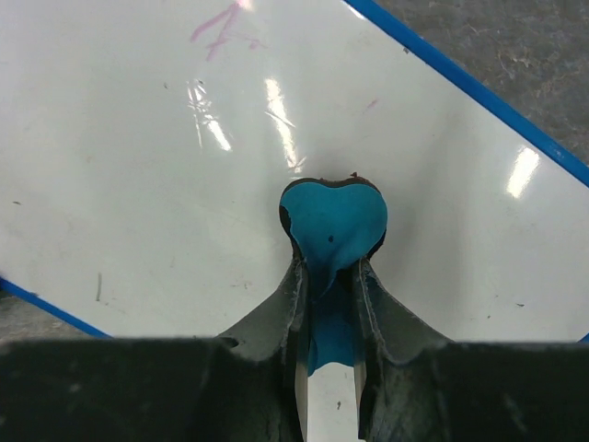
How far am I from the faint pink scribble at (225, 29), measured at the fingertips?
101 millimetres
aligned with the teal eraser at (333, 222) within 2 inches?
yes
